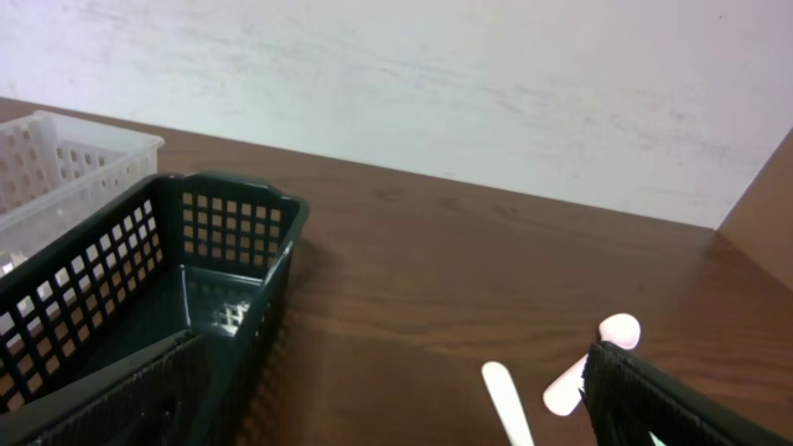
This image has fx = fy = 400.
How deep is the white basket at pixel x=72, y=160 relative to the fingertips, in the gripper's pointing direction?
Around 28.2 cm
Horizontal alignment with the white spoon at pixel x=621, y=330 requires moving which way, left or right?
Right
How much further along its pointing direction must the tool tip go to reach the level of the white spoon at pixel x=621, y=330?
Around 22.9 cm
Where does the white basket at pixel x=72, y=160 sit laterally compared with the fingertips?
29.6 cm left
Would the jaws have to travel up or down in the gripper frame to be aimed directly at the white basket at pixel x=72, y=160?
Down
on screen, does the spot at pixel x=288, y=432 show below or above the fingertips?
Below
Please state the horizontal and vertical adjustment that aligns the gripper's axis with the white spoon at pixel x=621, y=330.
21.3 cm right; 17.8 cm down
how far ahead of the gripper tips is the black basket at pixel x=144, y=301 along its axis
Around 17.8 cm
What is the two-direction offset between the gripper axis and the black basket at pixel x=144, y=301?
19.1 cm left; 11.1 cm down
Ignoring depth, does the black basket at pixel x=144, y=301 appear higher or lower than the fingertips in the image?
Higher
